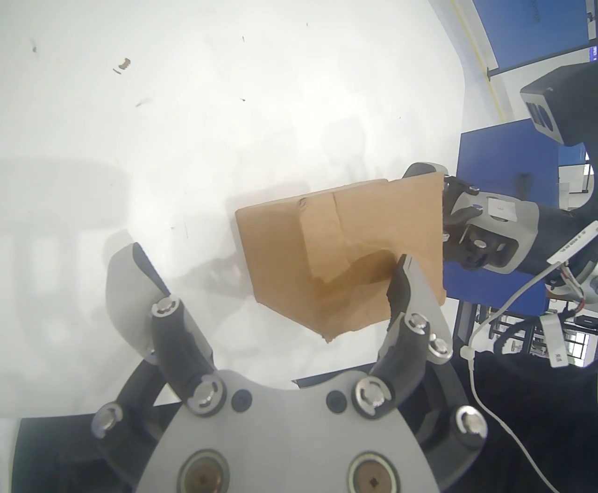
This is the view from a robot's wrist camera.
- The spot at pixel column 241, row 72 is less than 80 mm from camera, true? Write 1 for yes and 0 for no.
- 0
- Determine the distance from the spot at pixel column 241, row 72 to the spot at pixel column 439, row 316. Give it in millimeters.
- 204 mm
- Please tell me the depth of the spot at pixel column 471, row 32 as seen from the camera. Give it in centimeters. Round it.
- 223 cm
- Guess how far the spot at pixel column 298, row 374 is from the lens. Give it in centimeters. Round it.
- 23 cm
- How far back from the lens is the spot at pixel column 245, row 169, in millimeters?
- 173 mm
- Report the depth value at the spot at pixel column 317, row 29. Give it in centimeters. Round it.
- 20 cm
